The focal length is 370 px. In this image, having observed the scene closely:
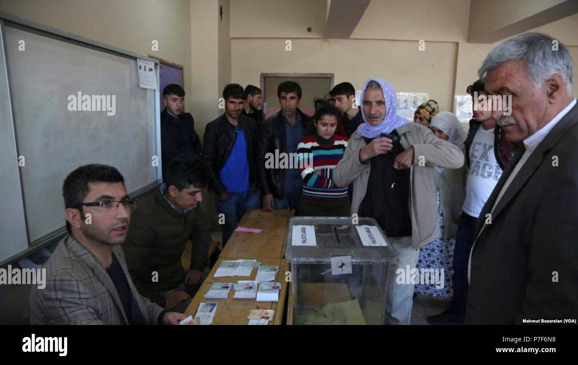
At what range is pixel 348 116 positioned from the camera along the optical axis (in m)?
3.18

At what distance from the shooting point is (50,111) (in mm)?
1688

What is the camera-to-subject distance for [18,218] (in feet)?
4.93

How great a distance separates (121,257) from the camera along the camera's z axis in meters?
1.39

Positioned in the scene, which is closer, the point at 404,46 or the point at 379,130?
the point at 379,130

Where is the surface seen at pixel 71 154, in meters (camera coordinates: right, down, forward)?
(-1.09, -0.14, 1.86)

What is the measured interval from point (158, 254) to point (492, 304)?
1592mm

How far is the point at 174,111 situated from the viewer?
3.21 meters

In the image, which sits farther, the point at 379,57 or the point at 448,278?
the point at 379,57

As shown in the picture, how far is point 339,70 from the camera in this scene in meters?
5.41

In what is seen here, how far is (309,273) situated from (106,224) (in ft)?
2.55

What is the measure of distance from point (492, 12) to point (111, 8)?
448 centimetres

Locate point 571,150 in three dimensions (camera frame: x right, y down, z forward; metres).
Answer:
(0.59, -0.07, 0.78)

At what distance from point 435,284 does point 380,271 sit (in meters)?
1.73

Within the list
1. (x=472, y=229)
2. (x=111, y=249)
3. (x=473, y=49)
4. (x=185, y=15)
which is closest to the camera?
(x=111, y=249)

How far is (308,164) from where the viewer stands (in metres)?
2.59

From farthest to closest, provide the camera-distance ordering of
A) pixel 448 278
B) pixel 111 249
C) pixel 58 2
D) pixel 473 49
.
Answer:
1. pixel 473 49
2. pixel 448 278
3. pixel 58 2
4. pixel 111 249

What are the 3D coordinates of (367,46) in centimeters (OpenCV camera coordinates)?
(115, -199, 538)

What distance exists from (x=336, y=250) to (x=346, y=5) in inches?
121

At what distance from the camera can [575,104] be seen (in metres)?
0.85

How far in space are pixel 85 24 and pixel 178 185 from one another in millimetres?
1036

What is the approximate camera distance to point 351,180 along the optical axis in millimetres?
1986
